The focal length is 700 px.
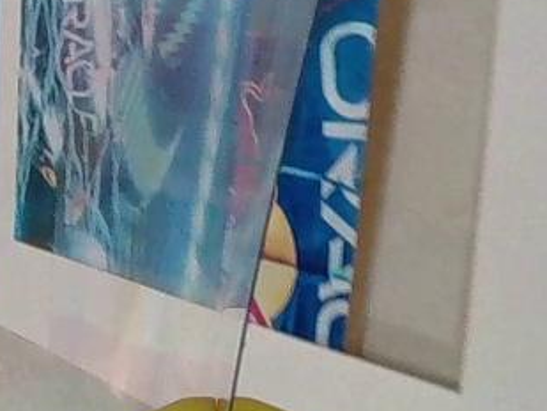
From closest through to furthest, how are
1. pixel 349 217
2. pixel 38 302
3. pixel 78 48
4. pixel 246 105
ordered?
pixel 349 217, pixel 246 105, pixel 78 48, pixel 38 302

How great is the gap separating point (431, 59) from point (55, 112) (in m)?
0.200

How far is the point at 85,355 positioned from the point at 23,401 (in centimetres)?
7.1

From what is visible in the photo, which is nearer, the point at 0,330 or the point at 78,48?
the point at 78,48

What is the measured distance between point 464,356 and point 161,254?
0.130 m

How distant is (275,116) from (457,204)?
0.234 ft

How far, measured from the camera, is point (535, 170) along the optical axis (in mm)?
188

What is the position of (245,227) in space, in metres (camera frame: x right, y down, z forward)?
(-0.011, 0.008, 0.254)

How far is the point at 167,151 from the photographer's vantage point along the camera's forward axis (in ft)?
0.920

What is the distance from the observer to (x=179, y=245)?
10.95 inches

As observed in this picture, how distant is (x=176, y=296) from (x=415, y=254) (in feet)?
0.357

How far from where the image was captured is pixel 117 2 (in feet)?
0.976

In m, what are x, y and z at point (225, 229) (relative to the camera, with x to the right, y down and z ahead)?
(-0.018, 0.009, 0.260)

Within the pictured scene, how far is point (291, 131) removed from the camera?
238 mm

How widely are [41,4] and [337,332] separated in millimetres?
225

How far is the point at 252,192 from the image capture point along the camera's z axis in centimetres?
25.1

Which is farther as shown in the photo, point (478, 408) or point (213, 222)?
point (213, 222)

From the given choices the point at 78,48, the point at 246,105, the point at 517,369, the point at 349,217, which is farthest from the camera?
the point at 78,48

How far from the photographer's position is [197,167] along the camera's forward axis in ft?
0.881

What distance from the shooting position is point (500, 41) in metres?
0.191

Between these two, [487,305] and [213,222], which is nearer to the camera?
[487,305]

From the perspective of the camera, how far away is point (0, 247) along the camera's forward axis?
37.8 cm

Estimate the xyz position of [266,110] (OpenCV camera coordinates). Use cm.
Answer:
(-0.3, -3.3, 24.5)
